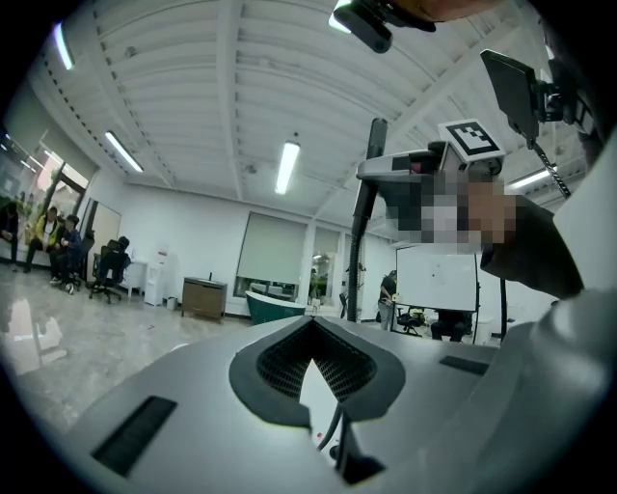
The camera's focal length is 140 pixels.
| camera-to-spot at (199, 132) distance | 5 feet |
| the spot at (216, 280)/the spot at (279, 184) closer to camera | The spot at (279, 184) |
| farther from lens, the spot at (262, 242) or the spot at (227, 323) | The spot at (262, 242) |
| measured distance the spot at (262, 242) to the spot at (335, 242) | 6 feet |
| the spot at (215, 282) depth | 9 feet |
| camera range to the spot at (335, 242) | 13 feet |
